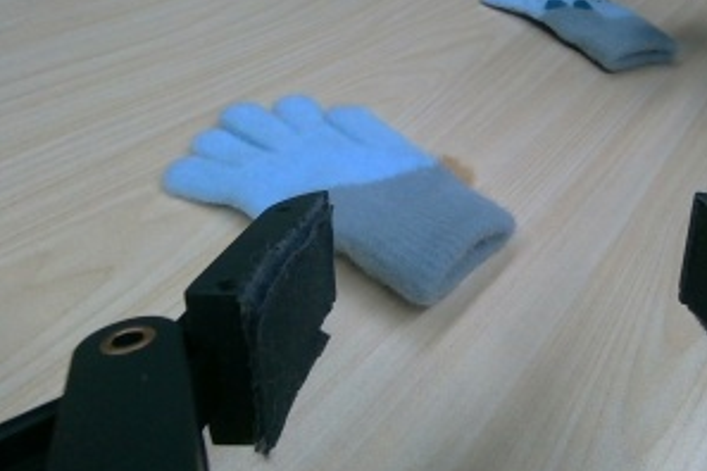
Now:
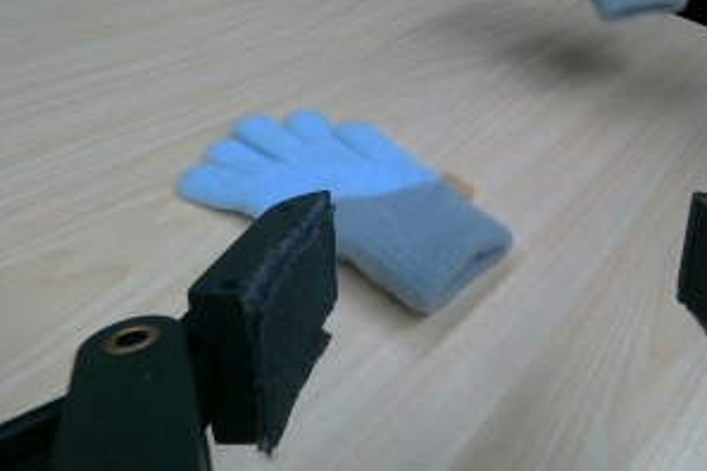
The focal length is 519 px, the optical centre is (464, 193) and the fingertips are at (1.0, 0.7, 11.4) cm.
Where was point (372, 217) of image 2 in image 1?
[367, 206]
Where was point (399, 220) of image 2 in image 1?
[395, 208]
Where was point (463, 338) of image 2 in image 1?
[466, 331]
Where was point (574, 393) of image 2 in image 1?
[585, 385]
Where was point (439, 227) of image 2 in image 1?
[437, 214]
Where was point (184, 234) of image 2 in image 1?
[171, 231]
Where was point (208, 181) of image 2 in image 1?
[194, 174]
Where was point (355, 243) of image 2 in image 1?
[349, 235]
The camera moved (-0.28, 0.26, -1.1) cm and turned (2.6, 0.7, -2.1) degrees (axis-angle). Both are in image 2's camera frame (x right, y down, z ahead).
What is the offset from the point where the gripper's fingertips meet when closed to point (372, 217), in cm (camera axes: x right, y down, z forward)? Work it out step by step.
Same point in image 1: (367, 206)
Lens distortion: small
With the camera's turn undone = (367, 206) rotated by (-2.6, -0.7, 2.1) degrees = (359, 226)
Parallax in x = 359 − 372 = -13 px
Pixels from centre = 359 − 464 = -105 px
Depth = (focal length × move right − pixels from centre × move ahead) ÷ parallax = (519 × (-0.28) − (-105) × (-1.1)) ÷ (-13) = (-145.32 − 115.5) ÷ (-13) = -260.82 ÷ (-13) = 20.1 cm
Right of the camera = (x − centre x) × depth ÷ focal length = (372 − 464) × 20.1 ÷ 519 = -3.6 cm
Down from the camera = (y − centre y) × depth ÷ focal length = (217 − 193) × 20.1 ÷ 519 = 0.9 cm
From the fingertips = (right, down, depth) − fingertips = (-3.6, 0.9, 20.1) − (1.0, 0.7, 11.4) = (-4.6, 0.2, 8.7) cm
Would closing now pinch that exact spot? no
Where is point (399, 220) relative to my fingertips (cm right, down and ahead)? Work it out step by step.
Same point in image 1: (395, 208)
Lens distortion: small
With the camera's turn undone = (395, 208) rotated by (-2.6, -0.7, 2.1) degrees = (387, 229)
Parallax in x = 387 − 399 = -12 px
Pixels from centre = 387 − 464 = -77 px
Depth = (focal length × move right − pixels from centre × move ahead) ÷ parallax = (519 × (-0.28) − (-77) × (-1.1)) ÷ (-12) = (-145.32 − 84.7) ÷ (-12) = -230.02 ÷ (-12) = 19.2 cm
Right of the camera = (x − centre x) × depth ÷ focal length = (399 − 464) × 19.2 ÷ 519 = -2.4 cm
Down from the camera = (y − centre y) × depth ÷ focal length = (220 − 193) × 19.2 ÷ 519 = 1.0 cm
From the fingertips = (right, down, depth) − fingertips = (-2.4, 1.0, 19.2) − (1.0, 0.7, 11.4) = (-3.4, 0.3, 7.8) cm
Would closing now pinch that exact spot? no
